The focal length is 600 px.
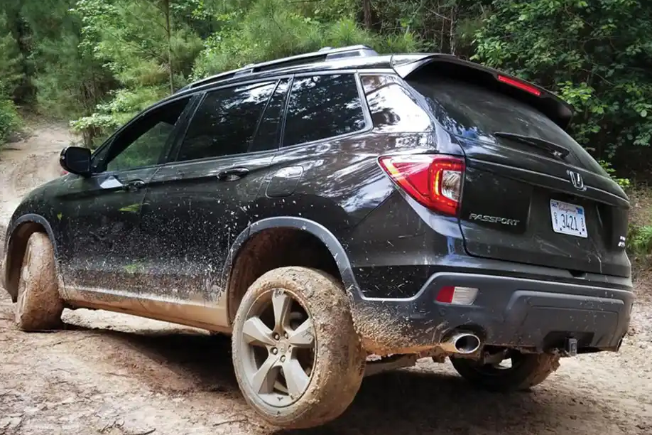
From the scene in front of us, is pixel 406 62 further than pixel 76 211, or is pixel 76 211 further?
pixel 76 211

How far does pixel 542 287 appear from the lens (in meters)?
2.64

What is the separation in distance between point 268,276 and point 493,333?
1095mm

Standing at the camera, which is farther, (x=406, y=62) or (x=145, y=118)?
(x=145, y=118)

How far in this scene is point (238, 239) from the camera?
10.3ft

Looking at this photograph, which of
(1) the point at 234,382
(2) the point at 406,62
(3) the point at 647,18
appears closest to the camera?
(2) the point at 406,62

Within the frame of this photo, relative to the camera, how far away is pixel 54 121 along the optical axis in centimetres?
3348

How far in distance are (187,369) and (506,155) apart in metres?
2.52

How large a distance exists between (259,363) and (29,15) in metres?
35.6

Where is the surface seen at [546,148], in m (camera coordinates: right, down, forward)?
(1.09, -0.34, 2.97)

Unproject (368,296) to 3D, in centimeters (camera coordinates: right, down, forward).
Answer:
(18, 34, 259)

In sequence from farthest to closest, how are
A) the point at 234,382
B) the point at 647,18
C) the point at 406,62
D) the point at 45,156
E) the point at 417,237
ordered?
1. the point at 45,156
2. the point at 647,18
3. the point at 234,382
4. the point at 406,62
5. the point at 417,237

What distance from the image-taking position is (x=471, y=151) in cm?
258

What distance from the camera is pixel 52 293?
4.65m

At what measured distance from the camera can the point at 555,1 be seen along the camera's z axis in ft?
30.3

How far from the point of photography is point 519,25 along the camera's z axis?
9805 millimetres

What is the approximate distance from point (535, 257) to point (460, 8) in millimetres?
9351

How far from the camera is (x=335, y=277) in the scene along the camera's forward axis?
2.88m

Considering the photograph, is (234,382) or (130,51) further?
(130,51)

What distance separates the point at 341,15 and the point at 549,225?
29.2 feet

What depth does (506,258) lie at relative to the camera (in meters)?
2.58

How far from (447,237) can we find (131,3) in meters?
12.6

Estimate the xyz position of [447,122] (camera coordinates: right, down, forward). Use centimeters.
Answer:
(54, -42, 268)
